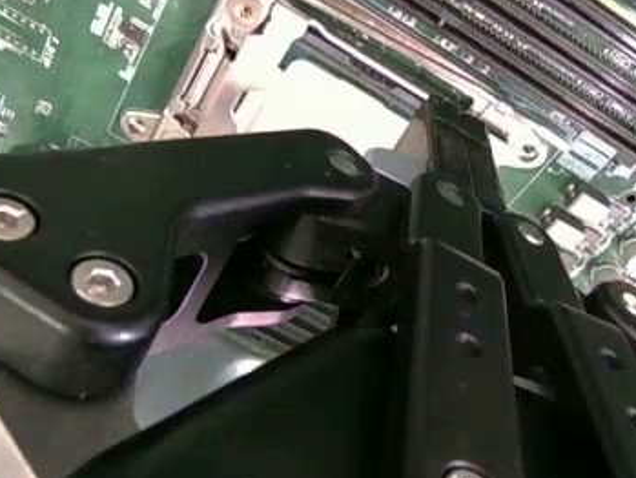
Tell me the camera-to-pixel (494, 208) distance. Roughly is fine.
It's 132 mm away.
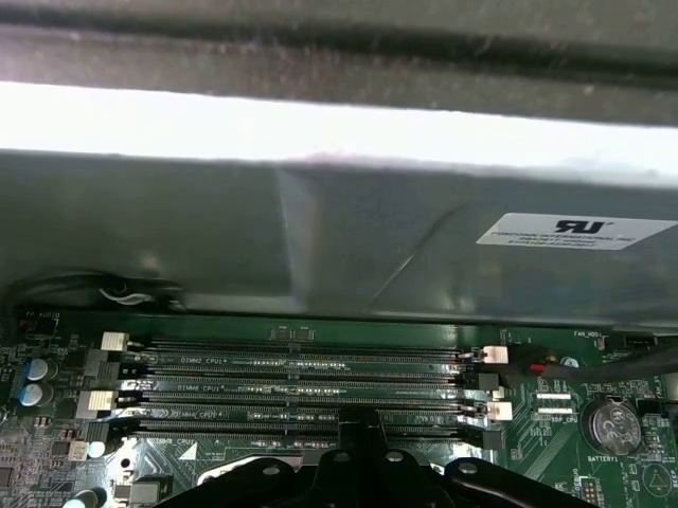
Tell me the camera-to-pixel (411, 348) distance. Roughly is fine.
It's 170 mm away.
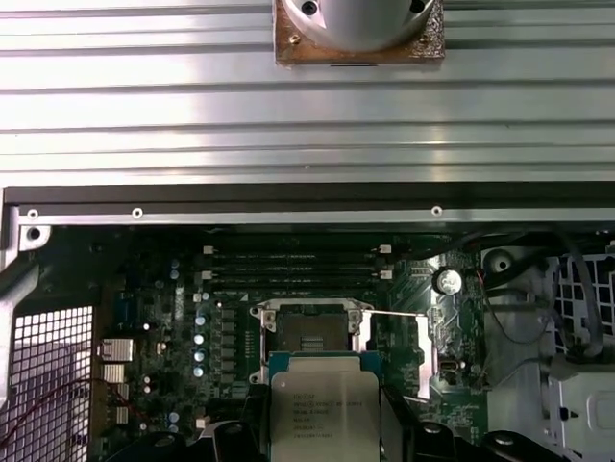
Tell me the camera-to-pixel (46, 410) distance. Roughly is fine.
It's 240 mm away.
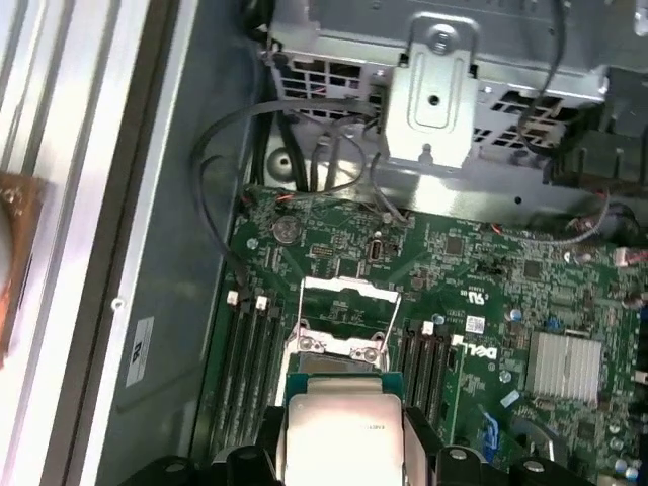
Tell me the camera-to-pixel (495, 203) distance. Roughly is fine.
It's 310 mm away.
